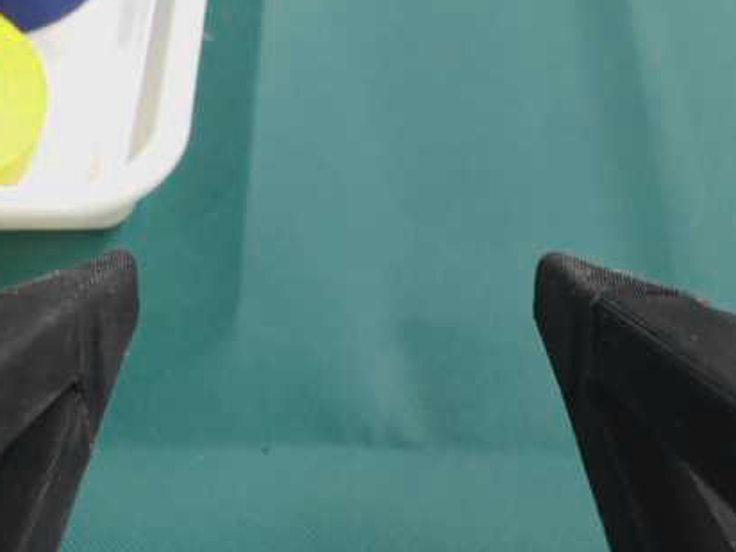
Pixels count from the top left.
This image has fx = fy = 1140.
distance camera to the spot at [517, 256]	0.346 m
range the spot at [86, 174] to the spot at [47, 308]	0.242 m
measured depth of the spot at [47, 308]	0.131 m
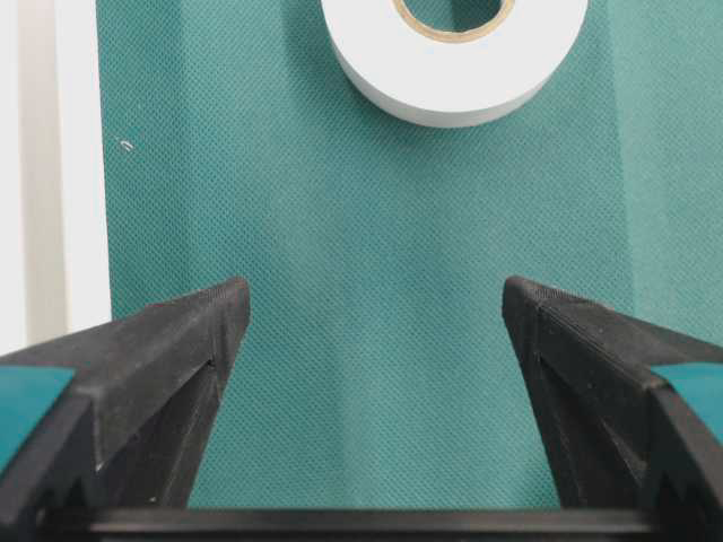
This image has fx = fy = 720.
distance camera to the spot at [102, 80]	0.224 m
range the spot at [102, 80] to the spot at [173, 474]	0.143 m
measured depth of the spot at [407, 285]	0.216 m
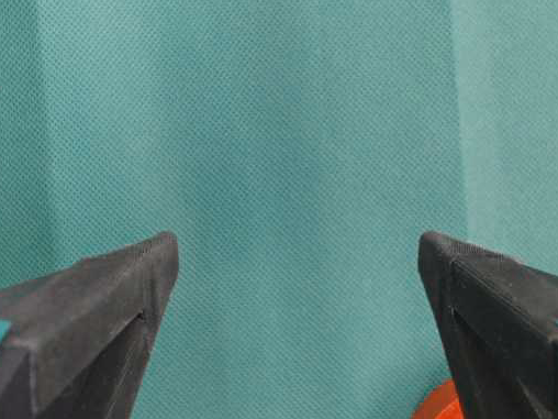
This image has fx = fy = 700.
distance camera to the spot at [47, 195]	0.220 m
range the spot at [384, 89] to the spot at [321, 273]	0.061 m
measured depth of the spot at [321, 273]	0.221 m
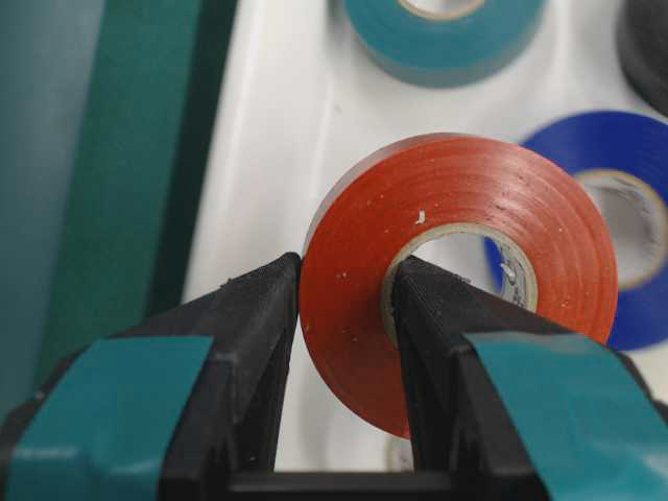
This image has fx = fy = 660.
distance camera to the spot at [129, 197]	0.260 m
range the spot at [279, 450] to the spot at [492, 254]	0.100 m
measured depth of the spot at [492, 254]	0.220 m
